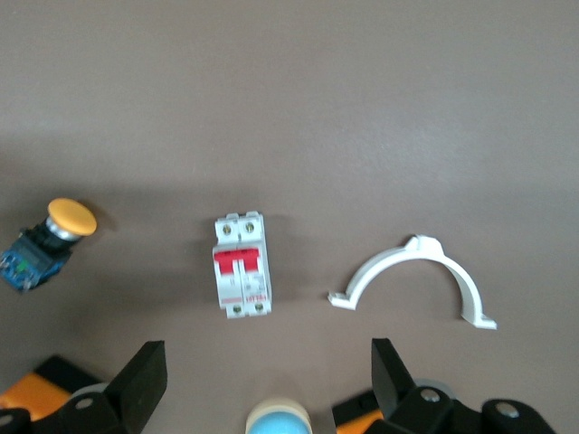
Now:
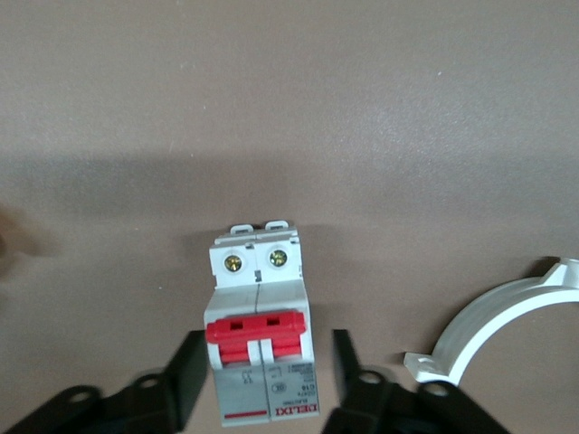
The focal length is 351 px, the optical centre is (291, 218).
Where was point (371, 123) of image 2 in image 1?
[305, 157]
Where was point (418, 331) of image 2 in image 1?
[336, 279]
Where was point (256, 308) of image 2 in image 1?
[237, 247]
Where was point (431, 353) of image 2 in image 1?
[344, 292]
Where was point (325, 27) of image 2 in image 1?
[278, 106]
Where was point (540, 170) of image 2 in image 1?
[403, 184]
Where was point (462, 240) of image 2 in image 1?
[360, 224]
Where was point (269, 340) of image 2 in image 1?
[242, 260]
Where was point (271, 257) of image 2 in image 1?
[246, 227]
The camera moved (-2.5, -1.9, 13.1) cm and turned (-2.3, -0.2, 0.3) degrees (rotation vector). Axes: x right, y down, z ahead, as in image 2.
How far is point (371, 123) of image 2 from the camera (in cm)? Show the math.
Match in image 1: (305, 157)
Lens distortion: small
Corrected for the turn = (305, 157) rotated by (2.3, 0.2, -0.3) degrees = (306, 142)
Parallax in x = 306 - 371 = -65 px
Pixels from centre = 306 - 291 = 15 px
Depth = (focal length * move right - pixels from centre * move ahead) / parallax = (351 * (-2.5) - 15 * 13.1) / (-65) = (-877.5 - 196.5) / (-65) = -1074 / (-65) = 16.5 cm
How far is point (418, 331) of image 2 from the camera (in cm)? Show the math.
Match in image 1: (336, 279)
Lens distortion: small
Corrected for the turn = (336, 279) rotated by (2.3, 0.2, -0.3) degrees = (337, 264)
Parallax in x = 337 - 418 = -81 px
Pixels from centre = 337 - 291 = 46 px
Depth = (focal length * move right - pixels from centre * move ahead) / parallax = (351 * (-2.5) - 46 * 13.1) / (-81) = (-877.5 - 602.6) / (-81) = -1480.1 / (-81) = 18.3 cm
